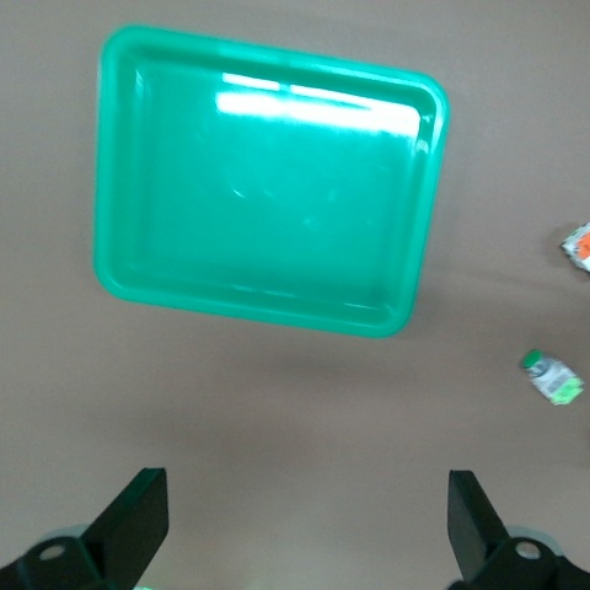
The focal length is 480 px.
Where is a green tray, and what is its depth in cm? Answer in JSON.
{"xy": [262, 184], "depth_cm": 49.5}
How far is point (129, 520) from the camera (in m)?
0.122
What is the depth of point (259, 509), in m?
0.588
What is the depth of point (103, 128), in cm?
45.5
